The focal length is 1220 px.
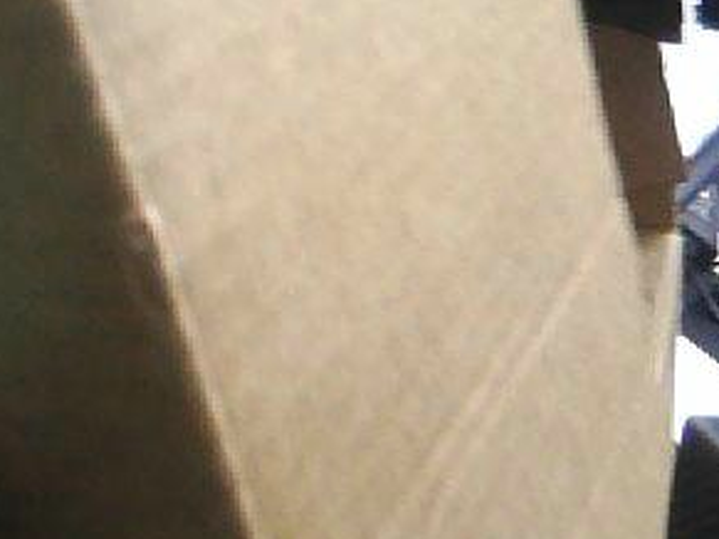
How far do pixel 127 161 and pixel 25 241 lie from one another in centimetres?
1.3

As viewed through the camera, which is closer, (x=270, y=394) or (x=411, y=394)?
(x=270, y=394)

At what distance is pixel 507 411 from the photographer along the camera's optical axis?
6.67 inches

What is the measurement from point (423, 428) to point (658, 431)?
0.360 feet

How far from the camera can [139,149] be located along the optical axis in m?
0.10

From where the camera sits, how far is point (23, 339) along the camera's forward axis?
107 millimetres

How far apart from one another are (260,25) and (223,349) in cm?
3.4

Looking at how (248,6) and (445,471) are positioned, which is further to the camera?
(445,471)

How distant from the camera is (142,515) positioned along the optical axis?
11.0cm

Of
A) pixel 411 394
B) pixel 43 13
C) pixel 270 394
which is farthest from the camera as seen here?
pixel 411 394

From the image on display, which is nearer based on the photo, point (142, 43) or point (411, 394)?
point (142, 43)

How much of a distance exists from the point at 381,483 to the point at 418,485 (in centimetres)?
1.0

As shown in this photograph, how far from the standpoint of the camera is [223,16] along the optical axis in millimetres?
113

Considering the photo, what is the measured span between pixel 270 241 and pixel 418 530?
0.04 m

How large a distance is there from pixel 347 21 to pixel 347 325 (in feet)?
0.12

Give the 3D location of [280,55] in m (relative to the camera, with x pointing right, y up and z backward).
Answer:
(-0.008, 0.022, -0.122)

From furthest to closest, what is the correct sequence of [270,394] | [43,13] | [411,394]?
[411,394] → [270,394] → [43,13]

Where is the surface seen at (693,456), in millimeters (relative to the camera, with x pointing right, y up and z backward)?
(30, -17, -114)

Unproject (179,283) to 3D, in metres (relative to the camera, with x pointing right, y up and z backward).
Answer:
(-0.015, -0.001, -0.102)

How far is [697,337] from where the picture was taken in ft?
3.56

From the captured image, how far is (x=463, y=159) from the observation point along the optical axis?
16.5 centimetres

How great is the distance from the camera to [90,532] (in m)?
0.11

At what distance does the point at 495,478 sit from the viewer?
163 millimetres
